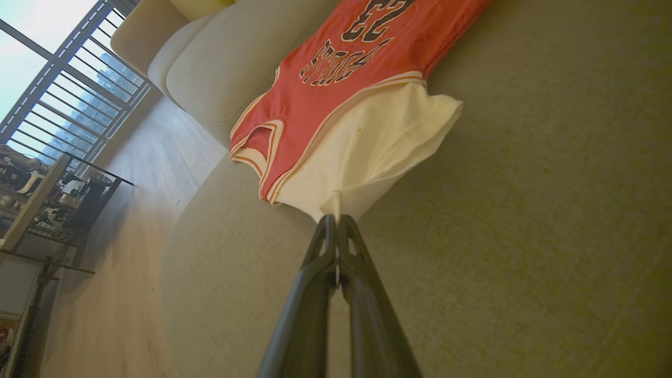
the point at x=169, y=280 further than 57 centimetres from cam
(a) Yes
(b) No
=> b
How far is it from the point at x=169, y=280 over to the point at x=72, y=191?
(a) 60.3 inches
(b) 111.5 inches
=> b
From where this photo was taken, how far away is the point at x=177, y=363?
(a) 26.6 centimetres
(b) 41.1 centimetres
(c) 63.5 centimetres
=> a
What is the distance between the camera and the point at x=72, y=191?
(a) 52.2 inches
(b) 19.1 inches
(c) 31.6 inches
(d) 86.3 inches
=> d
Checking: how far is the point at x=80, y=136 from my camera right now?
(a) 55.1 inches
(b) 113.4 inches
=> b
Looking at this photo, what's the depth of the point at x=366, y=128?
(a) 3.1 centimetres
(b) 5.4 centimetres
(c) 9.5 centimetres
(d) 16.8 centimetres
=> d
